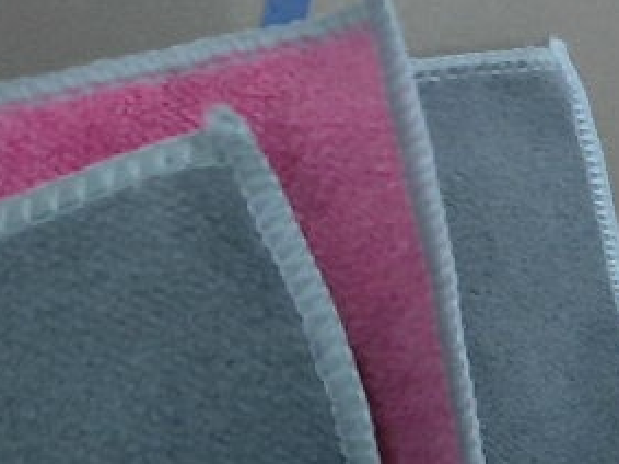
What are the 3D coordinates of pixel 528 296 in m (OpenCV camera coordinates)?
(0.048, 0.014, 0.222)

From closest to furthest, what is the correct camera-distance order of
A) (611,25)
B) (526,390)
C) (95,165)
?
1. (95,165)
2. (526,390)
3. (611,25)

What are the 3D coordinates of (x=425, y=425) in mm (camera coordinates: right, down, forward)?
(21, 35, 186)

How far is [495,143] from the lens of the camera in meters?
0.224

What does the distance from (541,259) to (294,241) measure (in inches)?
2.59

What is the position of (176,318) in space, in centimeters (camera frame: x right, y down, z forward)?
(-2.4, 1.5, 18.7)

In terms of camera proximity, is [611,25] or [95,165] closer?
[95,165]

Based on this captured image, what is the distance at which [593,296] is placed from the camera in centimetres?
22.6

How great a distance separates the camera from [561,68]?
0.751 ft

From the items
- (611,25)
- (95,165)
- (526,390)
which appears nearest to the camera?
(95,165)

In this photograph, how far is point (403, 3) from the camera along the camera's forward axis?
23.4 cm

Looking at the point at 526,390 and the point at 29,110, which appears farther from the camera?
the point at 526,390

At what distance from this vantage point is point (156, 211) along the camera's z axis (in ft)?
0.614

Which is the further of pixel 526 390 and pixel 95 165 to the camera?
pixel 526 390

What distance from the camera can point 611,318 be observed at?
0.742ft

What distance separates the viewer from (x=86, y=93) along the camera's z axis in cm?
19.4

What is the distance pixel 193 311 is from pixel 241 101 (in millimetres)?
40

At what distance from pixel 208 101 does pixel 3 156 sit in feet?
0.126

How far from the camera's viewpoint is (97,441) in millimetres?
186

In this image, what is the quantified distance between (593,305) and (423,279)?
2.32 inches

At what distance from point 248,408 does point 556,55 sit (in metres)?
0.108

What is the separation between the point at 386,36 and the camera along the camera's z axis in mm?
193

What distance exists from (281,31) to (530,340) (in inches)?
3.40
